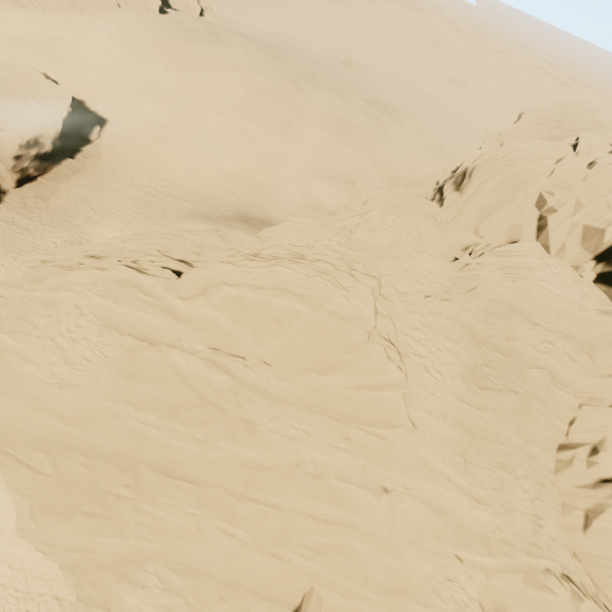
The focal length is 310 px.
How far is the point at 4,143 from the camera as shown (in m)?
24.8

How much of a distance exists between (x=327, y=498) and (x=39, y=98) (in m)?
37.1

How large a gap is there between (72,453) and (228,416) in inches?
238

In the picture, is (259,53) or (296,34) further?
(296,34)

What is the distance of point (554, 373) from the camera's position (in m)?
14.9

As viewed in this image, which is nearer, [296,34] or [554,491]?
[554,491]

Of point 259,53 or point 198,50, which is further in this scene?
point 259,53

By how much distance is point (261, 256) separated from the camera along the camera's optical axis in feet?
46.8

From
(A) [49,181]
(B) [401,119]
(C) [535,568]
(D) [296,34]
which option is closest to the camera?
(C) [535,568]

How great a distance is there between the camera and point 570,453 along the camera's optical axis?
14.2 m

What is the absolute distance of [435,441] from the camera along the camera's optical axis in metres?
11.4

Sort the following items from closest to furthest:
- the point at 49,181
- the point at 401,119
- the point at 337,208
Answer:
1. the point at 49,181
2. the point at 337,208
3. the point at 401,119

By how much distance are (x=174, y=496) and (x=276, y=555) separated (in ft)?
15.9

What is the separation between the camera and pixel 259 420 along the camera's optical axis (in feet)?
39.8

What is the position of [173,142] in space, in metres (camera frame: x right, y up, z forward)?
(-14.31, 17.72, 33.06)

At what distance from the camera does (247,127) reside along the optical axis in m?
37.2

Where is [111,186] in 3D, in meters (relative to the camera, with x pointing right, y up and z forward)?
(-18.63, 11.40, 29.30)

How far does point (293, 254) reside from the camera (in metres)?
15.3

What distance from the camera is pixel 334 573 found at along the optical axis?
1058 centimetres

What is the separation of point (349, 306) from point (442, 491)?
739 cm

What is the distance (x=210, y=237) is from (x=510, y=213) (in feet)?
66.8

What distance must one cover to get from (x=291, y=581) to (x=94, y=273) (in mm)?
15613

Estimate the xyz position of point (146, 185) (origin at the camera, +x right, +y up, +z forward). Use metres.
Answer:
(-15.82, 12.02, 30.41)
